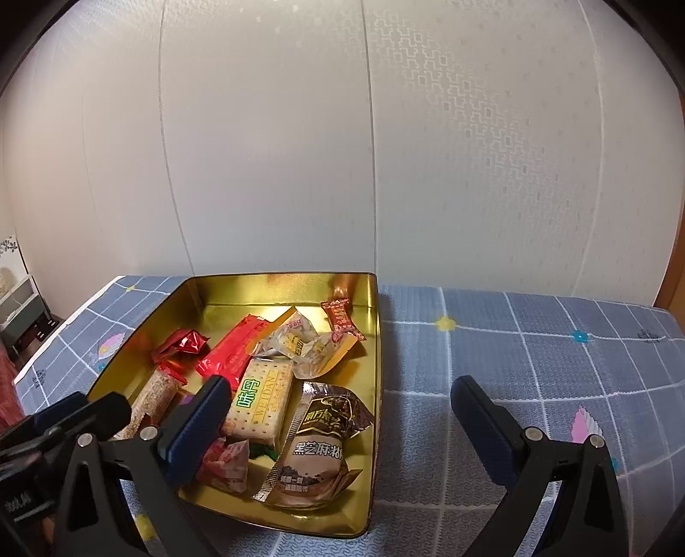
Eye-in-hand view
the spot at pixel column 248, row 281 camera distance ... 345 millimetres
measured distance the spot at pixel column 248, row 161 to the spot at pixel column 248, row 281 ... 203 millimetres
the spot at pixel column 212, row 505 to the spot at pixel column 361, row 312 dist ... 272 millimetres
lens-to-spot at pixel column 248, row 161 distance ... 367 millimetres
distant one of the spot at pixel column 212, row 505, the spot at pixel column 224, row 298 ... The spot at pixel column 224, row 298
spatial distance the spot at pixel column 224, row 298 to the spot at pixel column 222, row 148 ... 256 millimetres
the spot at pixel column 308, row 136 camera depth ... 331 millimetres
